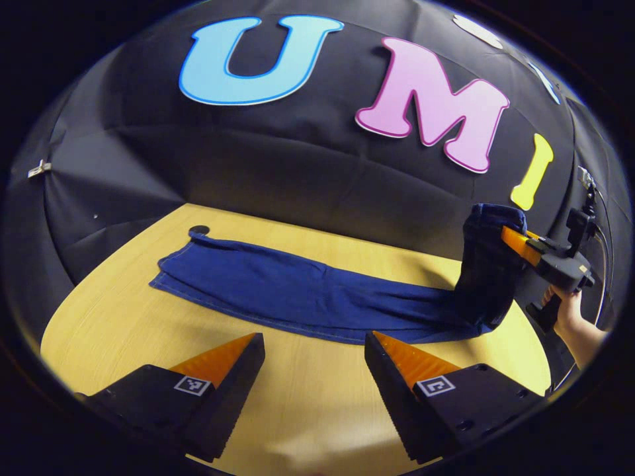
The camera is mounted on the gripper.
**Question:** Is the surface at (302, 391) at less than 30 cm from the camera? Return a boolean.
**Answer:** true

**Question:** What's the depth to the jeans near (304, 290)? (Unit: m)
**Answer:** 0.374

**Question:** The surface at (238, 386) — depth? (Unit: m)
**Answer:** 0.076

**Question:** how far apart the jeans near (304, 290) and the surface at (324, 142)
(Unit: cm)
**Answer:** 33.5

